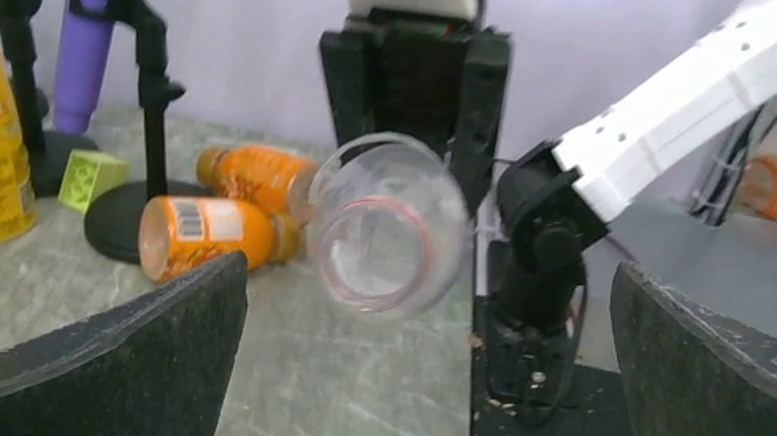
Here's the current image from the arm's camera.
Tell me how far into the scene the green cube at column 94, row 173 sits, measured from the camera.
Around 21.4 inches.
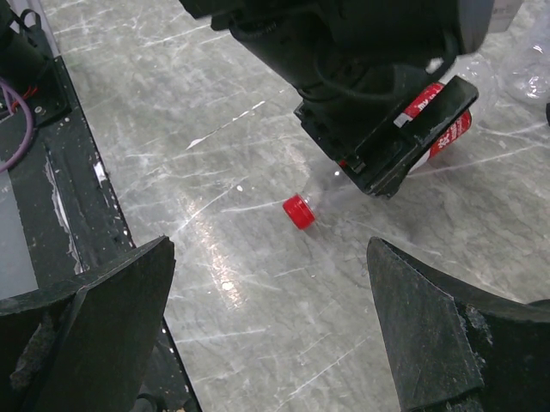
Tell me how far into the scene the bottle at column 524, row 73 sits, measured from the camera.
Around 13.9 inches.
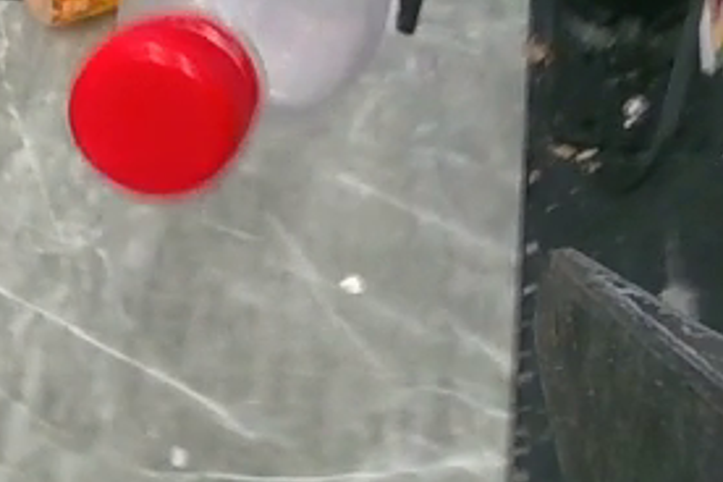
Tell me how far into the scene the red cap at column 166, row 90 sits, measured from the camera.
Around 6.9 inches.
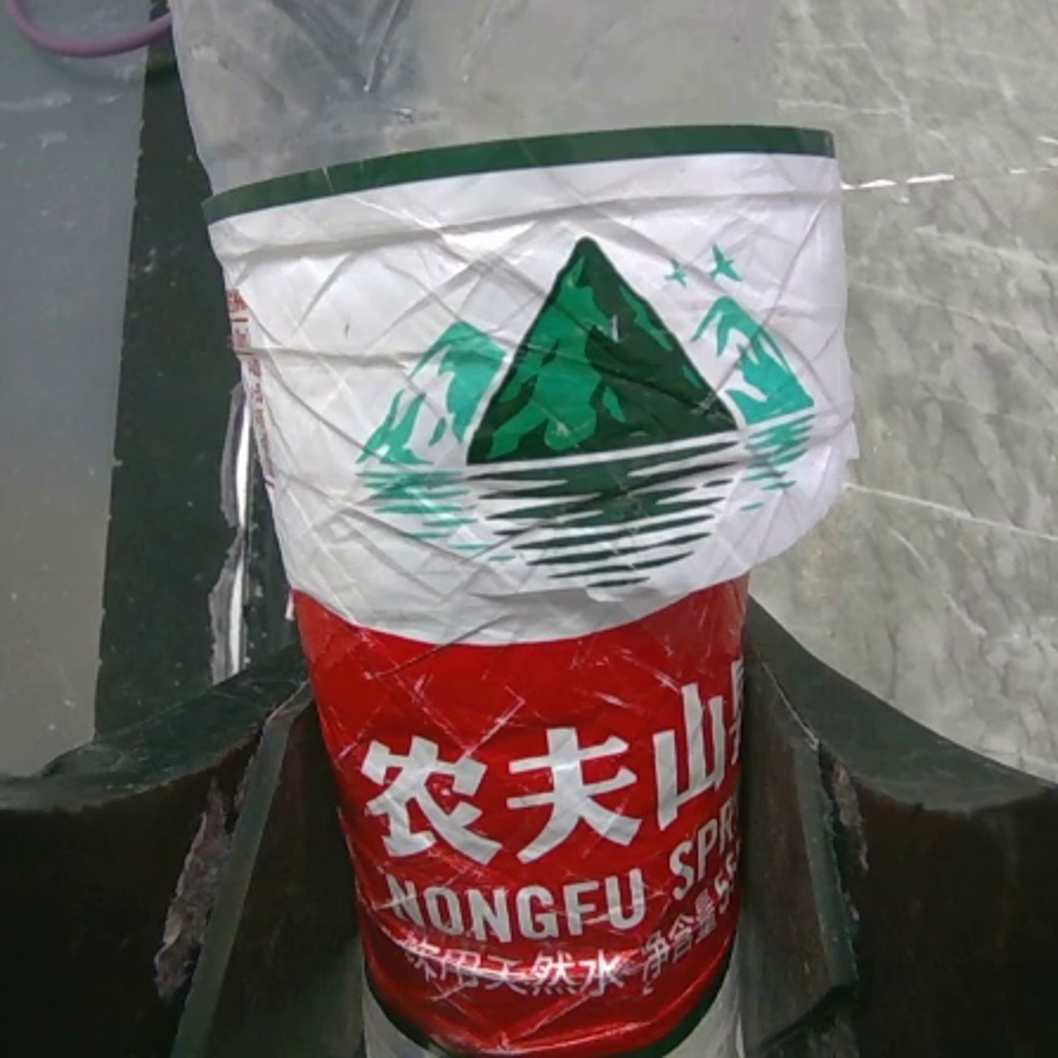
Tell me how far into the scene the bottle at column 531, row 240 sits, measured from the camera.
Around 2.7 inches.
